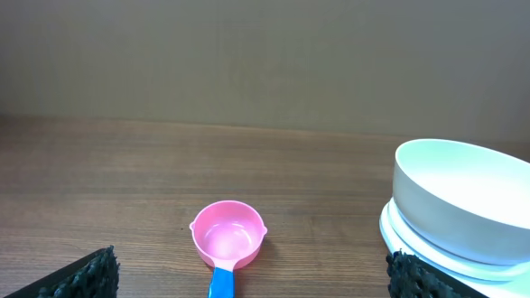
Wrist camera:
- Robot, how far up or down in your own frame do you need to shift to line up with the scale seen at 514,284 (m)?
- Down: 0.153 meters
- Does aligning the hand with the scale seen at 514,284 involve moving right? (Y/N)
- Y
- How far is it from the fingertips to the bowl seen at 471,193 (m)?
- Around 0.378 meters
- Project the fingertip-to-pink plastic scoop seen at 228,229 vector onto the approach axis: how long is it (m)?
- Around 0.195 meters
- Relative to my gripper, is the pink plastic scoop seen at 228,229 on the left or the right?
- Left
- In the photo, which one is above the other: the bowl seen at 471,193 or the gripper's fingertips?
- The bowl seen at 471,193
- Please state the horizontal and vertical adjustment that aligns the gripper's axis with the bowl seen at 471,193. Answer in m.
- Right: 0.265 meters, down: 0.122 meters
